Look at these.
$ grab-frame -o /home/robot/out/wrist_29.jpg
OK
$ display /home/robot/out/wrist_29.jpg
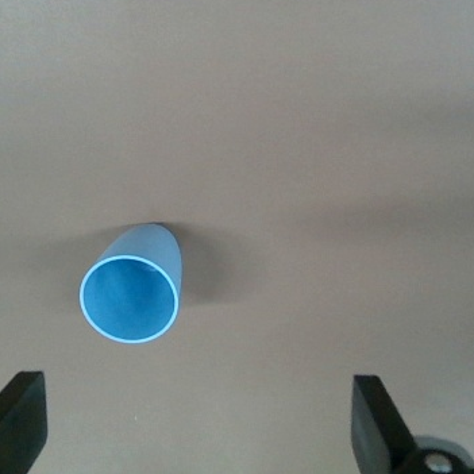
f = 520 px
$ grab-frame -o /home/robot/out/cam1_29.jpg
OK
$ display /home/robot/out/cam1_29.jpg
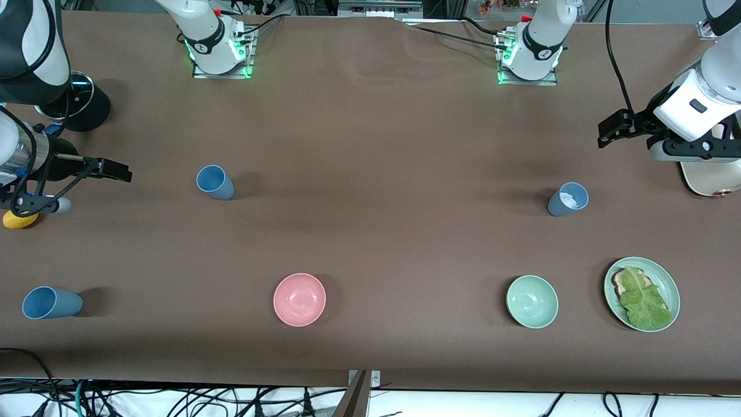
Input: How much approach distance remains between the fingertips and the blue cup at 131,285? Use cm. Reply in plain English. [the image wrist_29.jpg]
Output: The fingertips would draw even with the blue cup at 131,285 after a forward move of 32.5 cm.
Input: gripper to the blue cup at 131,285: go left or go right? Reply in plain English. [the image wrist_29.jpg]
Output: Aligning the TCP with the blue cup at 131,285 requires a shift to the left.
